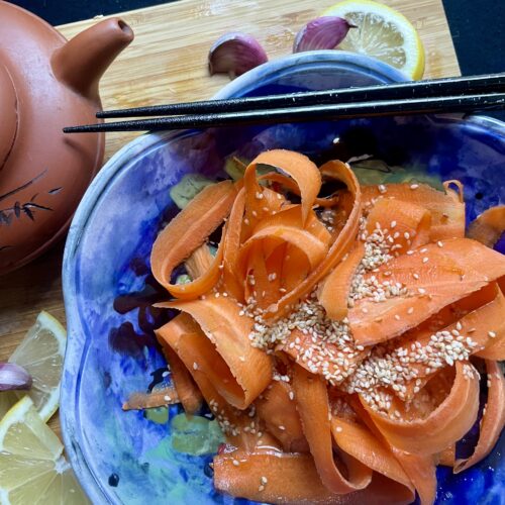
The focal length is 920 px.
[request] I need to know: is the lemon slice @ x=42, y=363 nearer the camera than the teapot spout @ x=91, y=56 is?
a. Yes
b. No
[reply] b
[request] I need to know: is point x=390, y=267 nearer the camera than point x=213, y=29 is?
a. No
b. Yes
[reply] b
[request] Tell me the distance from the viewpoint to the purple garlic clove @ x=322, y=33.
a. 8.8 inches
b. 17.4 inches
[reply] b
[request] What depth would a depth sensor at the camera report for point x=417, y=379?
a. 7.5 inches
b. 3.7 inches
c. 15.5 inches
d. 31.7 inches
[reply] c
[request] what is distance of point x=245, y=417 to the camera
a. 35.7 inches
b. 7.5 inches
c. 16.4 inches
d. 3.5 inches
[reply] c
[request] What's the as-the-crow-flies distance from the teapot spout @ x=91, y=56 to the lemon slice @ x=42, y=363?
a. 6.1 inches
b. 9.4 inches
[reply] a
